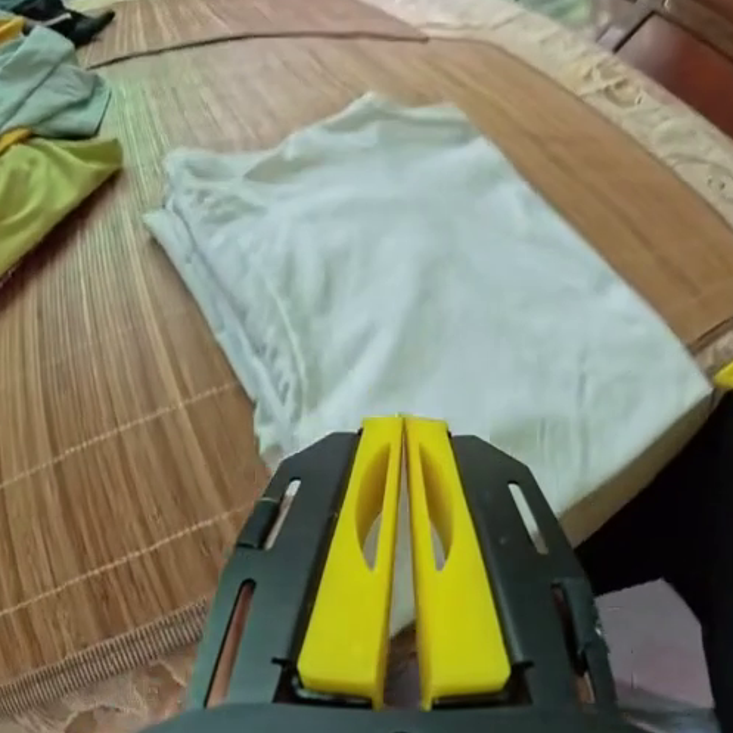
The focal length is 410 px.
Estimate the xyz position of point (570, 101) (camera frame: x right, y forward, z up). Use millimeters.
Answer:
(476, 857, 677)

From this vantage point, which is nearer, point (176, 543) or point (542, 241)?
point (176, 543)

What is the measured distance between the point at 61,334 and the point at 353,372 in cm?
26.9

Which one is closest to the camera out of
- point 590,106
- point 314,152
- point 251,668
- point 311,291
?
point 251,668

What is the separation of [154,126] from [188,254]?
0.350 m

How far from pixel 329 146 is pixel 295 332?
27.9 centimetres

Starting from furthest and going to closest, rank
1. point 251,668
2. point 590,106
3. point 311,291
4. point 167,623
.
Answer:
point 590,106, point 311,291, point 167,623, point 251,668

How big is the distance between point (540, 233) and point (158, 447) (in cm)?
43.8

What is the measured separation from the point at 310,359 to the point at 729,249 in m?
0.814

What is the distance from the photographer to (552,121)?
73.7 centimetres

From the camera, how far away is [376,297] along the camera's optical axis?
1.106 ft

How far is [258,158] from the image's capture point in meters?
0.441

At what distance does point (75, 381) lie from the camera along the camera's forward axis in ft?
0.979

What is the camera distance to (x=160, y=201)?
42.9 centimetres

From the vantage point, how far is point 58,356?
1.016ft

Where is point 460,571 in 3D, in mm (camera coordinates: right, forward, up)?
(18, 73, -39)

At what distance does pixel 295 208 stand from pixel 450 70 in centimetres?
69.5

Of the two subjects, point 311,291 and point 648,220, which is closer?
point 311,291

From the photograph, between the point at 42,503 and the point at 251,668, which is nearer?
the point at 251,668

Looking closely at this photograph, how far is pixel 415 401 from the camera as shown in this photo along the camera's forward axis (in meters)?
0.286

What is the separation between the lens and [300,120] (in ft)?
1.839

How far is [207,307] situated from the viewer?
32.5cm

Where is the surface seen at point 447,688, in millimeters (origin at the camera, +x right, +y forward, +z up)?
(12, 53, -51)
